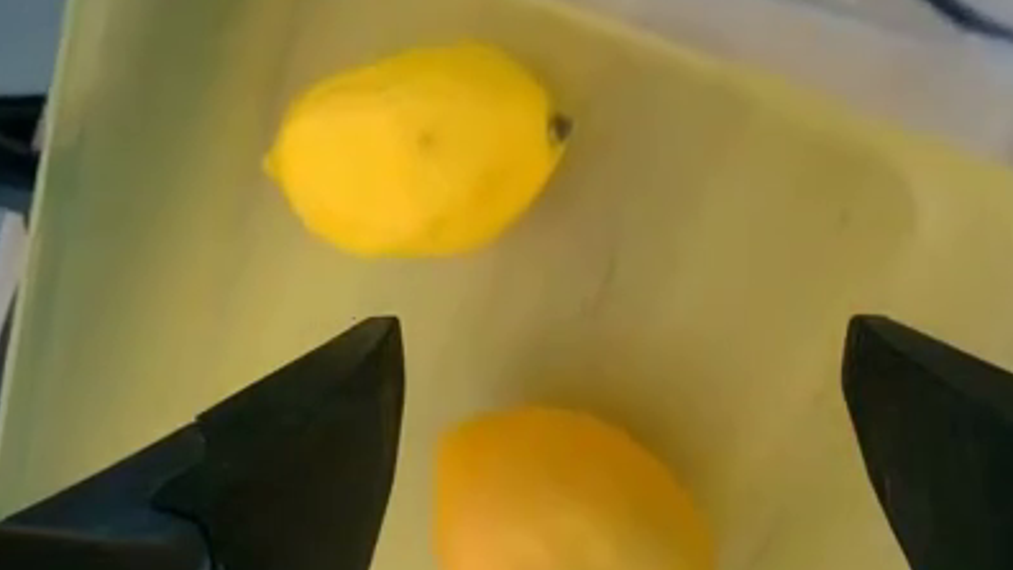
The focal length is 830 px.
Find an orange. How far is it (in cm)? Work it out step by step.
Pixel: (571, 530)
Edge pixels: (436, 536), (712, 536)
Size in the image = 712 − 436 = 276 px
Real size ≈ 6.4 cm
Distance = focal length × real size ÷ size in the image = 830 × 6.4 ÷ 276 = 19.2 cm
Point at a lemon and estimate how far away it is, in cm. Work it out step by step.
Pixel: (418, 146)
Edge pixels: (290, 201), (553, 110)
Size in the image = √((553 − 290)² + (201 − 110)²) = 278 px
Real size ≈ 6.2 cm
Distance = focal length × real size ÷ size in the image = 830 × 6.2 ÷ 278 = 18.5 cm
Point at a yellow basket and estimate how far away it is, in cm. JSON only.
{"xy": [748, 215], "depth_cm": 20.2}
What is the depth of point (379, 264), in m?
0.23
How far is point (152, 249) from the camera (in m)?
0.21
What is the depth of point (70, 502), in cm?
6.2
